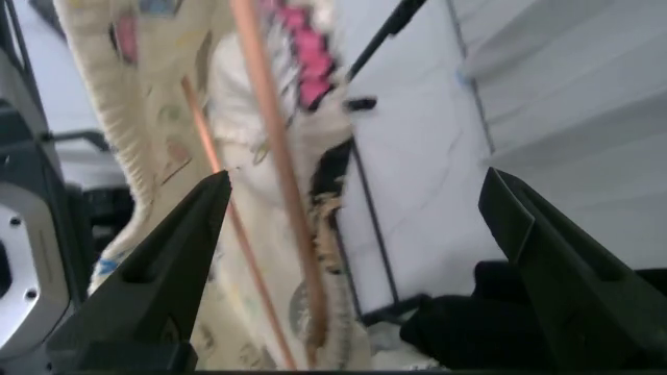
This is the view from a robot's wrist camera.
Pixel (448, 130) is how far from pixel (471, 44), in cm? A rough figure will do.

41 centimetres.

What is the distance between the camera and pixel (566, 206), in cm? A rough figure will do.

120 centimetres.

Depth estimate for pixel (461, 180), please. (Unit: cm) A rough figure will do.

137 centimetres.

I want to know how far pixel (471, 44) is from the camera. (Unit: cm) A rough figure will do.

145 centimetres.

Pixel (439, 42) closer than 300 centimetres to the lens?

Yes.

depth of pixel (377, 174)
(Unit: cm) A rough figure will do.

124 centimetres.

